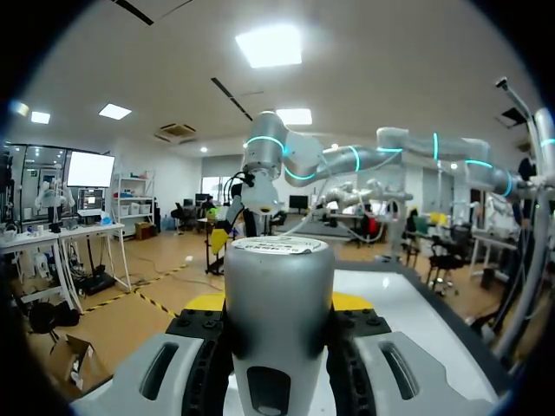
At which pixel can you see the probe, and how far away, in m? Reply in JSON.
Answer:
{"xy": [277, 287], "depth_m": 0.066}

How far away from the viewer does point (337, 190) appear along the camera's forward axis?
5.708 ft

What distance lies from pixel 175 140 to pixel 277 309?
5208 mm

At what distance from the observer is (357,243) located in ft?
14.052

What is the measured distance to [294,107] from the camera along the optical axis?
2.717m

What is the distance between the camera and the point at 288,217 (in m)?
4.729

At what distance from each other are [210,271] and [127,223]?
115.55 inches

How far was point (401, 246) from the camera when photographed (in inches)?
79.20

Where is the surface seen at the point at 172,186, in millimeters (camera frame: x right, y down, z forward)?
(-3256, -816, 4722)

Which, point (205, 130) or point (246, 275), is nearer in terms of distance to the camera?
point (246, 275)

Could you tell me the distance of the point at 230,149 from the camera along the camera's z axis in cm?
488.1

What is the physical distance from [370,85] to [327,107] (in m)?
0.959

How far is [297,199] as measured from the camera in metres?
4.668

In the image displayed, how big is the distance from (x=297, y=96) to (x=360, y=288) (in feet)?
9.052

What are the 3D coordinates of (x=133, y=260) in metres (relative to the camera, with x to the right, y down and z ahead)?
(-2.397, 0.745, 2.173)

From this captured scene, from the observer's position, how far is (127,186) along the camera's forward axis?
331.7 cm

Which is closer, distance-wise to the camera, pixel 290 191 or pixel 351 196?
pixel 351 196

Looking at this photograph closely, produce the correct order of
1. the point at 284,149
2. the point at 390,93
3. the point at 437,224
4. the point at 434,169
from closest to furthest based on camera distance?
the point at 284,149, the point at 390,93, the point at 437,224, the point at 434,169
